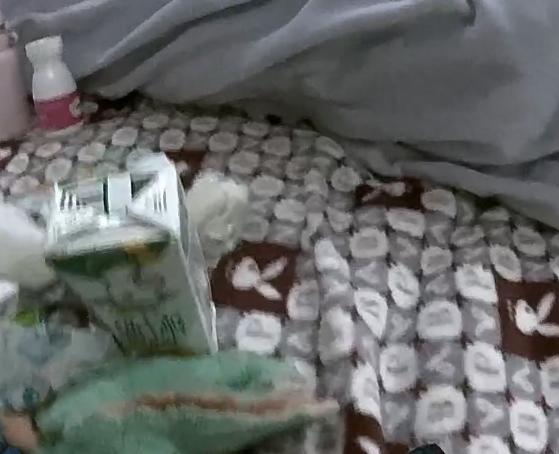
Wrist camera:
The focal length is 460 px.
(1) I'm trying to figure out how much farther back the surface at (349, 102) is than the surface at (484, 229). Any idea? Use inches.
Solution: 2.1 inches
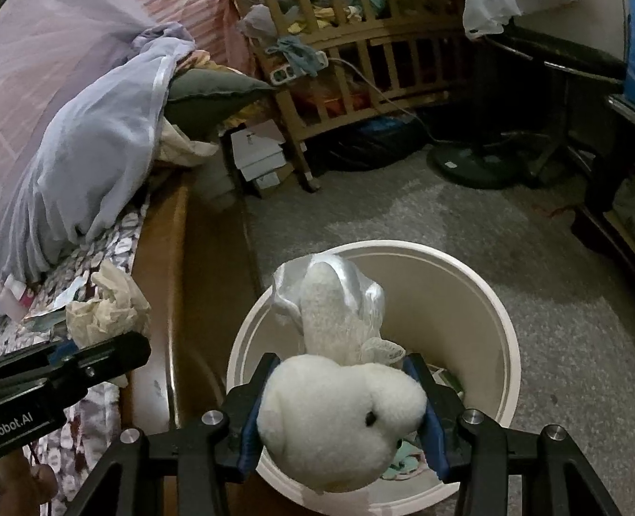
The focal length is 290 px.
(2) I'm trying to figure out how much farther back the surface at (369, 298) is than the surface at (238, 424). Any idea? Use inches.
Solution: 1.8 inches
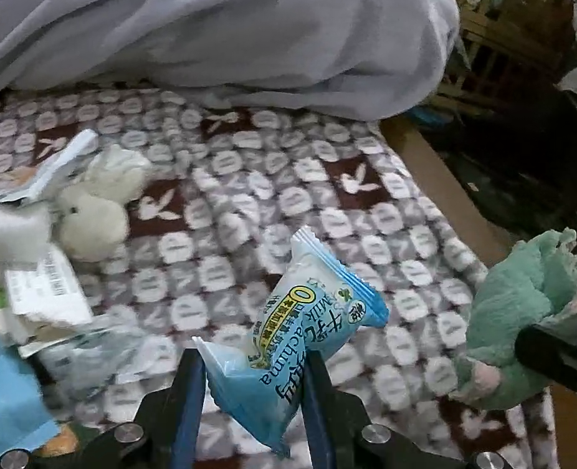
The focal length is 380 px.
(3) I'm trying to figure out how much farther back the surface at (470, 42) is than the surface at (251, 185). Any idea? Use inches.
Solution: 25.0 inches
